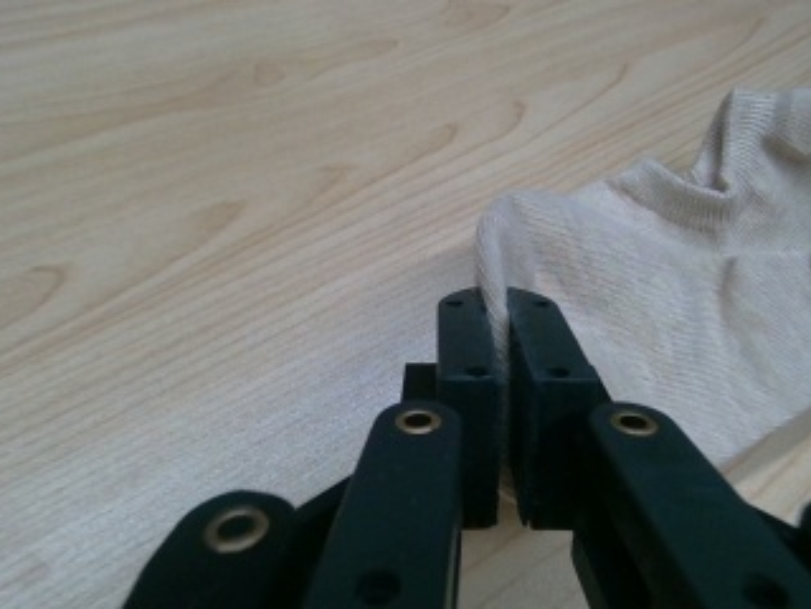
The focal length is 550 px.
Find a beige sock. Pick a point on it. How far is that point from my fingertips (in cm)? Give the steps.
Where the fingertips would meet: pixel (485, 341), depth ≈ 11.4 cm
Beige sock: pixel (731, 280), depth ≈ 15.6 cm
Forward = object depth - fingertip depth = 15.6 - 11.4 = 4.2 cm
Right of the fingertips ≈ 7.4 cm
Down from the fingertips ≈ -1.4 cm
Total distance = sqrt(forward^2 + right^2 + down^2) = sqrt(4.2^2 + 7.4^2 + (-1.4)^2) = 8.6 cm
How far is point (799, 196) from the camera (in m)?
0.165
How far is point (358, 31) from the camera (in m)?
0.233
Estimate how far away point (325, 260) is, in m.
0.161
